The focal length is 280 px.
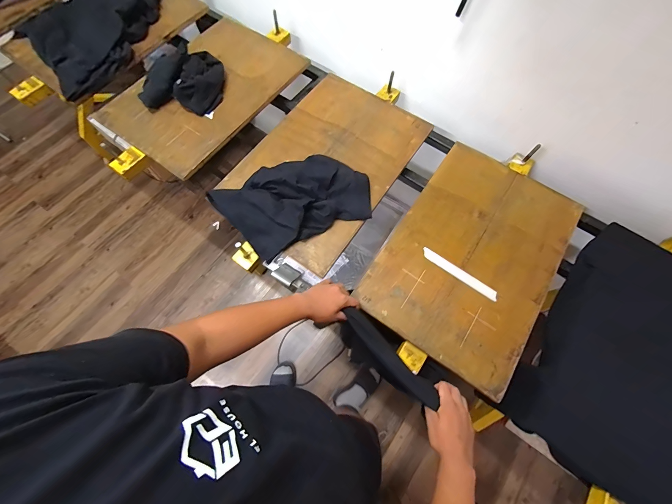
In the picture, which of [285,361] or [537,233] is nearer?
[537,233]

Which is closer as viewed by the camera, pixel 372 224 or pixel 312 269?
pixel 312 269

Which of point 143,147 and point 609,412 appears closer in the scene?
point 609,412

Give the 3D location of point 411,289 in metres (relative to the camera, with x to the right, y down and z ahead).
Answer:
(0.188, 0.095, 0.706)

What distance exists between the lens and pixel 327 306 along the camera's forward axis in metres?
0.609

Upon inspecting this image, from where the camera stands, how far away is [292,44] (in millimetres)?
1140

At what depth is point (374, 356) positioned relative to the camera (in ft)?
2.374

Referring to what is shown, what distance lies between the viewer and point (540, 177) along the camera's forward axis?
919mm

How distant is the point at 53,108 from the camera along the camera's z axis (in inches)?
76.12

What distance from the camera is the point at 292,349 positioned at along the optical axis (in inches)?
57.04

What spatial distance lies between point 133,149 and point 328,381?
1.251m

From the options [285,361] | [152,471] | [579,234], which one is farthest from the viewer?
[285,361]

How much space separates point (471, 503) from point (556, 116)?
3.175 ft

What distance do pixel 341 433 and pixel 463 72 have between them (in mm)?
1036

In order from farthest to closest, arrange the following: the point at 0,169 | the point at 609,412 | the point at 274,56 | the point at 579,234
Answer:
1. the point at 0,169
2. the point at 274,56
3. the point at 579,234
4. the point at 609,412

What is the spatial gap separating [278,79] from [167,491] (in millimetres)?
1053

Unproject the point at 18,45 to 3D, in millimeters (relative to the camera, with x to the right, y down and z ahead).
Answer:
(-1162, -754, 1033)

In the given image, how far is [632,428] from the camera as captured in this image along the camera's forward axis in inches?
24.47

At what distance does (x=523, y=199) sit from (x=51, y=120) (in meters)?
2.855

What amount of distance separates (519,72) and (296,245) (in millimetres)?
806

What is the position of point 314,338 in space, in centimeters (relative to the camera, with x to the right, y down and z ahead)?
(-11.2, 44.9, 147.0)

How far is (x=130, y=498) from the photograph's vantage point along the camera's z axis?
172mm

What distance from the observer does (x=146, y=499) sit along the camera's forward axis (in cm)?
17.6
